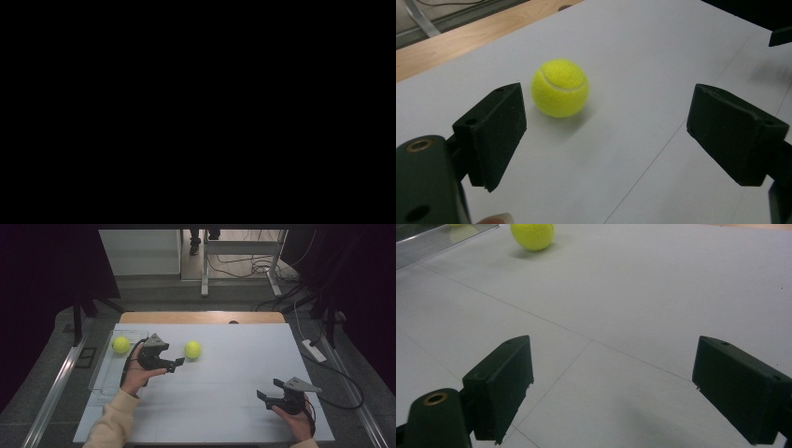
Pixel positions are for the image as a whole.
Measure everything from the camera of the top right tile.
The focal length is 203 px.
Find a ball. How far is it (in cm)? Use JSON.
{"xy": [560, 87], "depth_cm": 20.5}
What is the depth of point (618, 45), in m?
0.34
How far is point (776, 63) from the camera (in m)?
0.36
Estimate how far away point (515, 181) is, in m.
0.20
